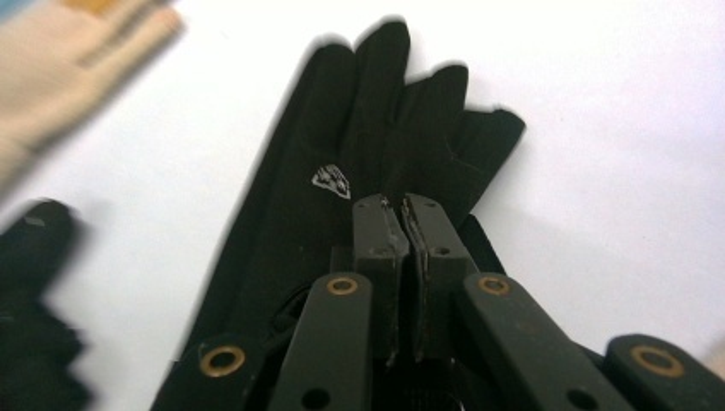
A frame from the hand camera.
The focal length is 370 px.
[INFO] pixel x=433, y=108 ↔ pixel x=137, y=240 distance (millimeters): 139
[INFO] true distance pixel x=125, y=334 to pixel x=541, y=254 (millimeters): 161
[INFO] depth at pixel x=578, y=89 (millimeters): 164
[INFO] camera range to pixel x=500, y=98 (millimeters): 168
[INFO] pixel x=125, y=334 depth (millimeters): 143
